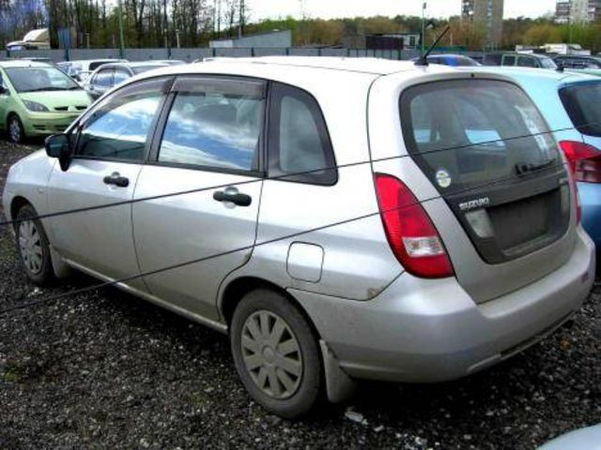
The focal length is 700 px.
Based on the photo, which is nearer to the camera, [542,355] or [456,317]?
[456,317]

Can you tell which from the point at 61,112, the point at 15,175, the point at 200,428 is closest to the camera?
the point at 200,428

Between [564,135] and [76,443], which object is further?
[564,135]

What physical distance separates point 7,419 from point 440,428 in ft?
6.85

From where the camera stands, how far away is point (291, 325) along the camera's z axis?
313 centimetres

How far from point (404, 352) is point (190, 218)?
4.29ft

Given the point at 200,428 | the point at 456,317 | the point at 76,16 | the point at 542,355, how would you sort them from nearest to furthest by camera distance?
1. the point at 456,317
2. the point at 200,428
3. the point at 542,355
4. the point at 76,16

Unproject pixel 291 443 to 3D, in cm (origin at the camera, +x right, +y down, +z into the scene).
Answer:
(-4, 99, 316)

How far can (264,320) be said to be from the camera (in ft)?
10.7

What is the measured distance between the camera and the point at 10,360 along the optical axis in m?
4.03

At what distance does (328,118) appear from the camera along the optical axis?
3090 millimetres

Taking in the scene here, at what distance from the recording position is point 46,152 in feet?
15.2

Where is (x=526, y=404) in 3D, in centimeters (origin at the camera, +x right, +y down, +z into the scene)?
(111, 88, 345)

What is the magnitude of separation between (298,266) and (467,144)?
97 cm

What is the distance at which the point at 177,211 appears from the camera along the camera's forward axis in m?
3.59

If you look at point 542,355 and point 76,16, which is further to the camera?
point 76,16

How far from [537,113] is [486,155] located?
700 millimetres

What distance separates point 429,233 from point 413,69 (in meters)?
0.89

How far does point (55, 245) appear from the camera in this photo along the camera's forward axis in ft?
15.6

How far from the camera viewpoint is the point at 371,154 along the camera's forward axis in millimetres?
2943

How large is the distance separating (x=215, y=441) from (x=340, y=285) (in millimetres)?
972

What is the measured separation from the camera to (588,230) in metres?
4.91

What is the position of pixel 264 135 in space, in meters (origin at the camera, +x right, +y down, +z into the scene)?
(-0.17, -0.43, 3.34)
